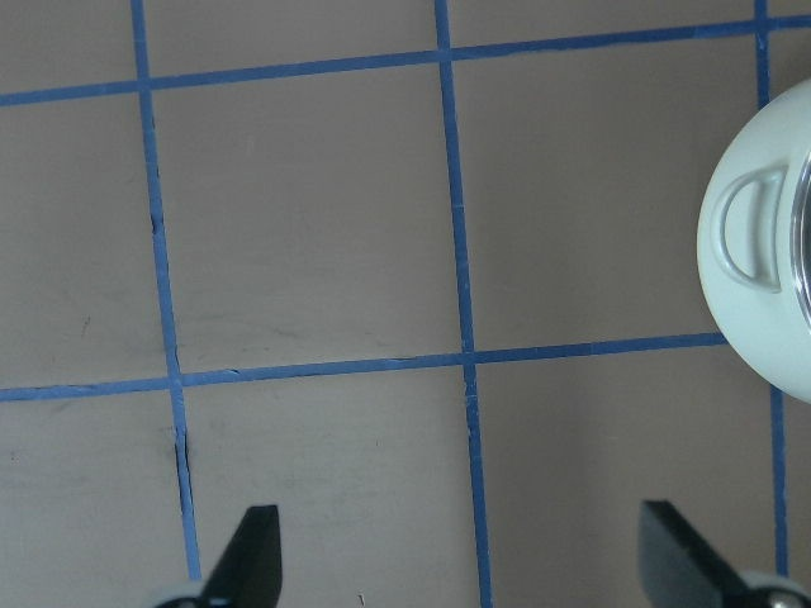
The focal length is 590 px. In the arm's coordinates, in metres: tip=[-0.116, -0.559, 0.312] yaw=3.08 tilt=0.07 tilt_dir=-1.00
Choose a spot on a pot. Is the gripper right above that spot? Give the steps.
Pot: at (755, 214)
Spot straight below the gripper: (442, 359)
Gap right in the image ≈ 0.184 m
Gap up in the image ≈ 0.102 m
Image right, in the arm's axes = (cos(yaw), sin(yaw)) = (cos(3.08), sin(3.08)) = (-0.998, 0.062)
Image up, in the arm's axes = (-sin(yaw), cos(yaw)) = (-0.062, -0.998)
Move = gap right × image right + gap up × image up = 0.184 × (-0.998, 0.062) + 0.102 × (-0.062, -0.998) = (-0.190, -0.090) m
New position = tip + move = (-0.116, -0.559) + (-0.190, -0.090) = (-0.306, -0.649) m
Length of the move = √((-0.190)² + (-0.090)²) = 0.210 m
Lined up (within 0.02 m)? 0.210 ≥ 0.02, so no
